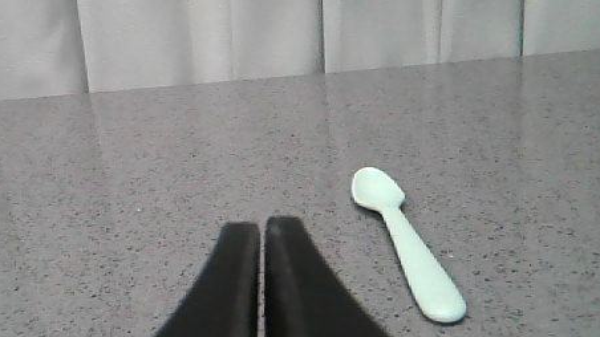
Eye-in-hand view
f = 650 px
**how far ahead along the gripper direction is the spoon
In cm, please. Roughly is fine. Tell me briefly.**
27 centimetres along the approach axis.

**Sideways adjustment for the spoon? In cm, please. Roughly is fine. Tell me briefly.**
Maybe 8 centimetres right.

